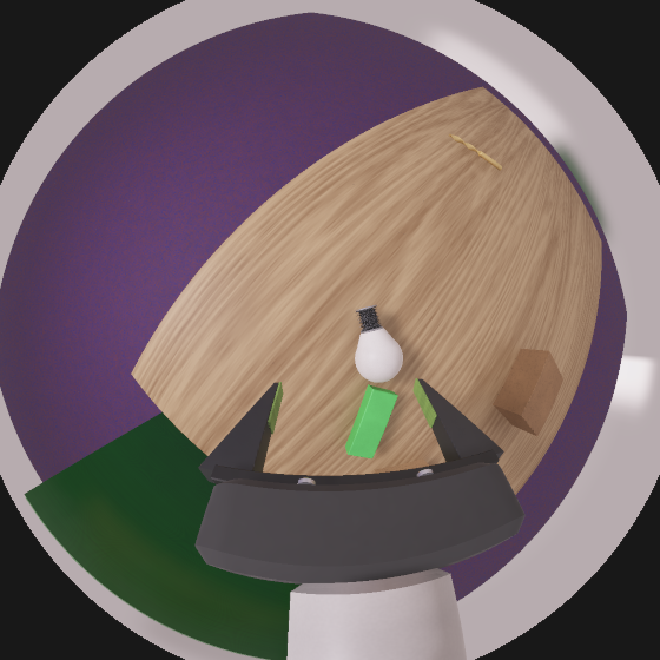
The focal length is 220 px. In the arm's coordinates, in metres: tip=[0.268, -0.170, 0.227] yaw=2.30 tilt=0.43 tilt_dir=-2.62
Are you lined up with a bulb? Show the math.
Bulb: pixel (376, 349)
Spot straight below the gripper: (327, 356)
Gap right in the image ≈ 0.045 m
Gap up in the image ≈ 0.011 m
Image right, in the arm's axes = (cos(yaw), sin(yaw)) = (cos(2.30), sin(2.30)) = (-0.666, 0.746)
Image up, in the arm's axes = (-sin(yaw), cos(yaw)) = (-0.746, -0.666)
Move = gap right · image right + gap up · image up = 0.045 · (-0.666, 0.746) + 0.011 · (-0.746, -0.666) = (-0.038, 0.026) m
Target = tip + move = (0.268, -0.170) + (-0.038, 0.026) = (0.230, -0.144) m
Distance to move = √((-0.038)² + 0.026²) = 0.046 m
Lined up (within 0.02 m)? 0.046 ≥ 0.02, so no
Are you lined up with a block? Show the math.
Block: pixel (370, 422)
Spot straight below the gripper: (327, 356)
Gap right in the image ≈ 0.048 m
Gap up in the image ≈ -0.077 m
Image right, in the arm's axes = (cos(yaw), sin(yaw)) = (cos(2.30), sin(2.30)) = (-0.666, 0.746)
Image up, in the arm's axes = (-sin(yaw), cos(yaw)) = (-0.746, -0.666)
Move = gap right · image right + gap up · image up = 0.048 · (-0.666, 0.746) + (-0.077) · (-0.746, -0.666) = (0.025, 0.087) m
Target = tip + move = (0.268, -0.170) + (0.025, 0.087) = (0.293, -0.083) m
Distance to move = √(0.025² + 0.087²) = 0.091 m
Lined up (within 0.02 m)? 0.091 ≥ 0.02, so no
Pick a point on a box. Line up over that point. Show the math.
Box: pixel (529, 390)
Spot straight below the gripper: (327, 356)
Gap right in the image ≈ 0.295 m
Gap up in the image ≈ -0.063 m
Image right, in the arm's axes = (cos(yaw), sin(yaw)) = (cos(2.30), sin(2.30)) = (-0.666, 0.746)
Image up, in the arm's axes = (-sin(yaw), cos(yaw)) = (-0.746, -0.666)
Move = gap right · image right + gap up · image up = 0.295 · (-0.666, 0.746) + (-0.063) · (-0.746, -0.666) = (-0.149, 0.262) m
Target = tip + move = (0.268, -0.170) + (-0.149, 0.262) = (0.119, 0.092) m
Distance to move = √((-0.149)² + 0.262²) = 0.301 m
Lined up to begin with (within 0.02 m)? 0.301 ≥ 0.02, so no
